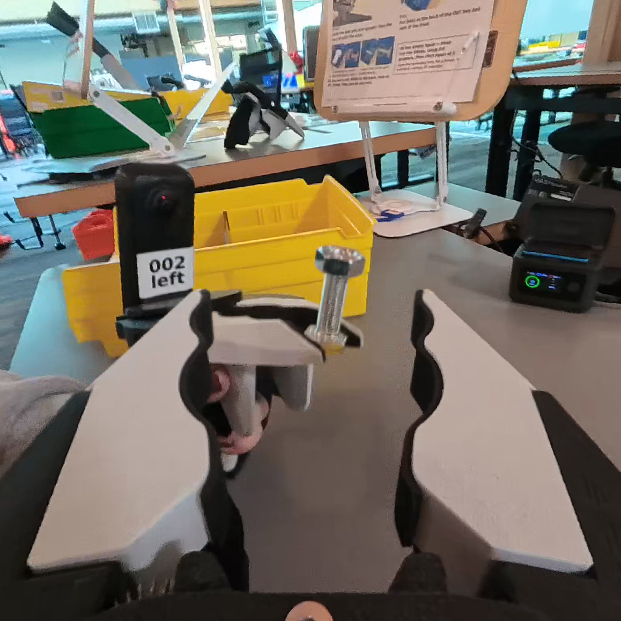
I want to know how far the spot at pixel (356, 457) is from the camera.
Estimated at 290 millimeters.
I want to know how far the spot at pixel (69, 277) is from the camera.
Estimated at 375 millimeters.
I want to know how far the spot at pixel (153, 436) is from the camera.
Estimated at 80 millimeters.
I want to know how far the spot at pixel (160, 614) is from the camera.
Estimated at 50 millimeters.
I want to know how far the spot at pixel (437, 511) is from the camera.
Estimated at 66 millimeters.
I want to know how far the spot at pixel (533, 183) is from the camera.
Estimated at 645 millimeters.
